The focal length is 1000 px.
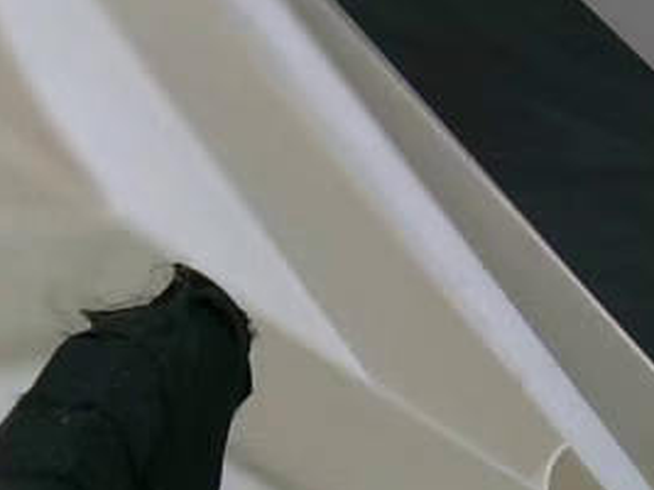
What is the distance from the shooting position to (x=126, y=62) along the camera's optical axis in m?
0.266

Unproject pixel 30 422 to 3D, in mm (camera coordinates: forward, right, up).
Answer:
(75, -20, -12)

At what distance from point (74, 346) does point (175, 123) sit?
0.576ft

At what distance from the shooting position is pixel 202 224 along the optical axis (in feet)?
0.760

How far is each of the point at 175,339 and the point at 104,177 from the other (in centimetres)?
14.8

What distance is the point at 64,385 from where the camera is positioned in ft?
0.259

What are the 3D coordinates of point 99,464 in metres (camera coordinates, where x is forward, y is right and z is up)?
(0.073, -0.015, -0.015)

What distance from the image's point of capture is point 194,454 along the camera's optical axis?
3.59 inches

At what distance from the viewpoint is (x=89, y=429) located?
7.4cm

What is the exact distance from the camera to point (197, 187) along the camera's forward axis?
24.2 centimetres

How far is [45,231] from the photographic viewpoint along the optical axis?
0.627 ft

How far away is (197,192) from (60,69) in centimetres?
4.9

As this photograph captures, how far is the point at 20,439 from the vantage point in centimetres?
7.3

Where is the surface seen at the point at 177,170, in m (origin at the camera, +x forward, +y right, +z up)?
(0.243, -0.034, 0.018)

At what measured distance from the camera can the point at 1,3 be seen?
265mm
